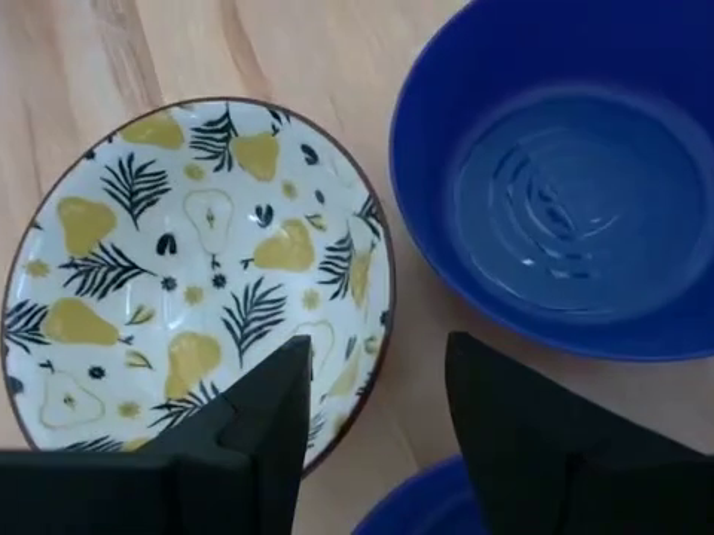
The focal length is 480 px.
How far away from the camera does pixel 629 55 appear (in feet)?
0.549

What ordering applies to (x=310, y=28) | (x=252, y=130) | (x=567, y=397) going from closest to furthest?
1. (x=567, y=397)
2. (x=252, y=130)
3. (x=310, y=28)

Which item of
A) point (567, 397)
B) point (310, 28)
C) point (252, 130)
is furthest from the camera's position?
point (310, 28)

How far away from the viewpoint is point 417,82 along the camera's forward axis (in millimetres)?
162

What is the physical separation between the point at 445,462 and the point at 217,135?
0.128m

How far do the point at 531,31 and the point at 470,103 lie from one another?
29 millimetres

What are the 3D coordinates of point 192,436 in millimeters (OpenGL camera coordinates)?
(-21, -21, -60)

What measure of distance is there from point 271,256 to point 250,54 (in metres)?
0.102

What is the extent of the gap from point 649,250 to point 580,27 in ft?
0.255

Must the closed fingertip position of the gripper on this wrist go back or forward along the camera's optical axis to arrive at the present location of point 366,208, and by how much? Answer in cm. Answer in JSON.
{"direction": "forward", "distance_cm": 3.3}

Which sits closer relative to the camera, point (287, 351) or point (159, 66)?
point (287, 351)

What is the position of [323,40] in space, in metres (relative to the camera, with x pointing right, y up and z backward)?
(-0.015, 0.101, -0.214)

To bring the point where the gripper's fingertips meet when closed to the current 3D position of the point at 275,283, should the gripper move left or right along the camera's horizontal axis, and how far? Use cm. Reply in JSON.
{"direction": "left", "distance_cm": 3.5}

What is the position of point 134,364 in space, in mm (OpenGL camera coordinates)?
(-83, -36, -173)

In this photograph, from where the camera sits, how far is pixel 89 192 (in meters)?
0.160

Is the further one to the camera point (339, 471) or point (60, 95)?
point (60, 95)

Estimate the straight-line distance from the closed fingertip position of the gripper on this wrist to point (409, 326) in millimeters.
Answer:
67

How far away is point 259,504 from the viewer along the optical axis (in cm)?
6.0

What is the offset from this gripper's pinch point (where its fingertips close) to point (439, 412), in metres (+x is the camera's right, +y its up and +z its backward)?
(0.024, -0.030, -0.057)

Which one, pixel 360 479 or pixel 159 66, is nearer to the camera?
pixel 360 479

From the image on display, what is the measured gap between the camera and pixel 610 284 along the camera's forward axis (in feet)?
0.539

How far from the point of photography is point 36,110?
23.5cm

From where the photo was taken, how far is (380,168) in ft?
0.634

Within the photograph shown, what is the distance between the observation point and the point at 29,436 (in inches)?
5.46

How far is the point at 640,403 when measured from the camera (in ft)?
0.514

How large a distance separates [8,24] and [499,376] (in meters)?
0.317

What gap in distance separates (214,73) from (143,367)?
0.447 ft
